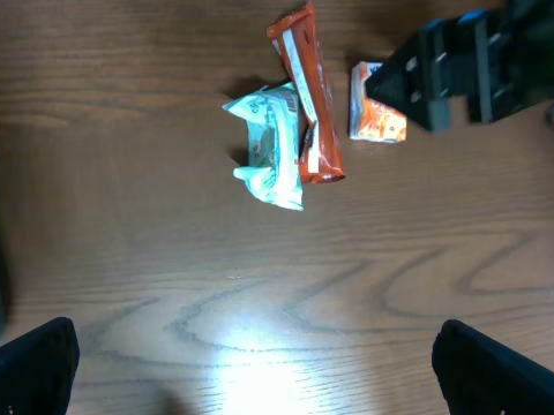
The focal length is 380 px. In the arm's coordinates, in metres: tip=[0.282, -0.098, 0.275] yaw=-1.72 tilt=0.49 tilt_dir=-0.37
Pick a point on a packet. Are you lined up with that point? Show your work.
Packet: pixel (267, 108)
Going straight down, the gripper lands at: (218, 248)
Gap right in the picture ~ 0.040 m
Gap up in the picture ~ 0.129 m
Picture right, in the arm's axes = (cos(yaw), sin(yaw)) = (cos(-1.72), sin(-1.72)) = (-0.149, -0.989)
Picture up, in the arm's axes = (-sin(yaw), cos(yaw)) = (0.989, -0.149)
Move = gap right * picture right + gap up * picture up = 0.040 * (-0.149, -0.989) + 0.129 * (0.989, -0.149) = (0.122, -0.059) m
Goal = tip + move = (0.282, -0.098) + (0.122, -0.059) = (0.404, -0.157) m
Distance to move = sqrt(0.122**2 + (-0.059)**2) = 0.136 m
Lined up (within 0.02 m)? 0.136 >= 0.02, so no
